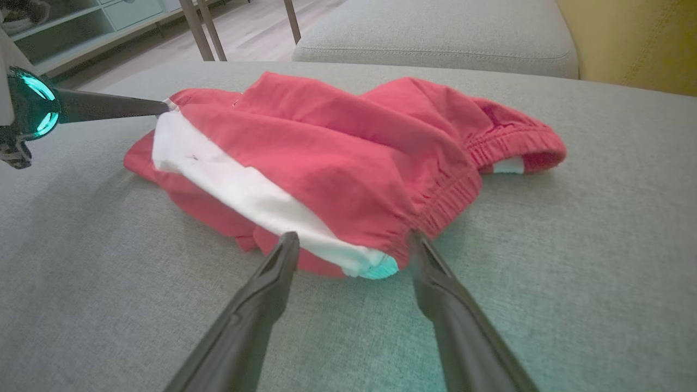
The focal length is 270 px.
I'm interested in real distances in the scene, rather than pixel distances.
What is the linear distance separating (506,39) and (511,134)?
0.415 meters

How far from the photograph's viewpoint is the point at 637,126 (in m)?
0.208

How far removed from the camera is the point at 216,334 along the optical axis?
0.211 ft

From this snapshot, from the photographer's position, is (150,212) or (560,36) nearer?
(150,212)

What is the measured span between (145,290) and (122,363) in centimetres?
4.1

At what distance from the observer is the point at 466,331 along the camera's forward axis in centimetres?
6.5

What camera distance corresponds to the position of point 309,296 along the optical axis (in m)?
0.146

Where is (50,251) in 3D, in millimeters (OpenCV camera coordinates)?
(-234, 27, 198)

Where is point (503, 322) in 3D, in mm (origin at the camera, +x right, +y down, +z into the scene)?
(73, 50, 125)

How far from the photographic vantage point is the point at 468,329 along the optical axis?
6.6 centimetres

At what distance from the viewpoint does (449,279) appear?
0.081 m

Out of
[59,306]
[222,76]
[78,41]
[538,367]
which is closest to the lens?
[538,367]

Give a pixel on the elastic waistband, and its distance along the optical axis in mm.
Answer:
(447, 201), 128 mm

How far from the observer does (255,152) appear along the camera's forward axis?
14.3cm

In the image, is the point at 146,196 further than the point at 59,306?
Yes

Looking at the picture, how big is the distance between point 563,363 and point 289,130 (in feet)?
0.546

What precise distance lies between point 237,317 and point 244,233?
10.0 centimetres

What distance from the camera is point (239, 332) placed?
0.216 ft
